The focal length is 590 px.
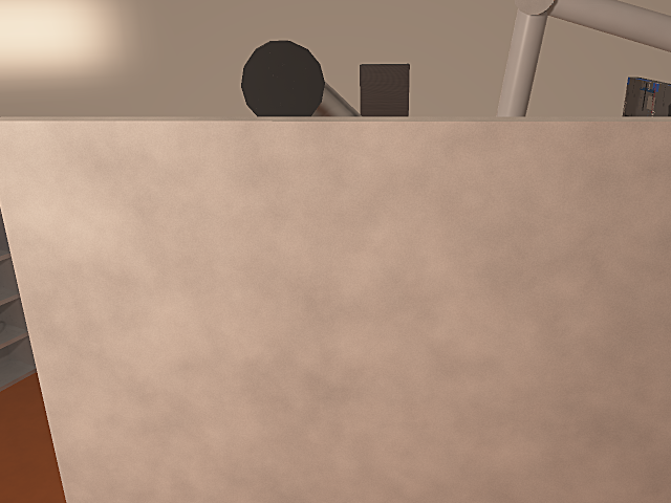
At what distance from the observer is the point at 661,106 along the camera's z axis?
1063mm

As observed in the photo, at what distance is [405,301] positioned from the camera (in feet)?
1.257

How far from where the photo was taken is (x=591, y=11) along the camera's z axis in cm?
74.5

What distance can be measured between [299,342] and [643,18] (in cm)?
63.2

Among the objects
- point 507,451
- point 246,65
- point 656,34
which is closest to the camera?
point 507,451

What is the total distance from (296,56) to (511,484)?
401 mm

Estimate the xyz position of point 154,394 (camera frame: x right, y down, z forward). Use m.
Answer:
(-0.134, 0.106, 0.437)

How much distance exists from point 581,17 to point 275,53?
1.455ft

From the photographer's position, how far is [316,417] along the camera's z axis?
42.4 cm

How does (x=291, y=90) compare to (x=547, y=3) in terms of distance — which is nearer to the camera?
(x=291, y=90)

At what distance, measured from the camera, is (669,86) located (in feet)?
3.378

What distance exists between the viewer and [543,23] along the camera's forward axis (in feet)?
2.536

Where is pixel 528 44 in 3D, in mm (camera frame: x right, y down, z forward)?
(256, -274, 779)

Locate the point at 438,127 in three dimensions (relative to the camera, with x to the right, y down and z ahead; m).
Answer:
(0.060, -0.072, 0.342)

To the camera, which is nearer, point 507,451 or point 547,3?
point 507,451

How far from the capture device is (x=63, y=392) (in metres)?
0.448

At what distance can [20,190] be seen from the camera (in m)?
0.394

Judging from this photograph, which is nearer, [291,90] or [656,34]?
[291,90]

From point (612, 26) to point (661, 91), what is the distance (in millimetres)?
397

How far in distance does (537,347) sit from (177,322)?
243 millimetres

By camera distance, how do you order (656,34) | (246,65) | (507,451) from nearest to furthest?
(507,451) → (246,65) → (656,34)

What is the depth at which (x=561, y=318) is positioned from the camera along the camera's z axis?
0.372 m

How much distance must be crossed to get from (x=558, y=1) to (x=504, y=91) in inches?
5.00
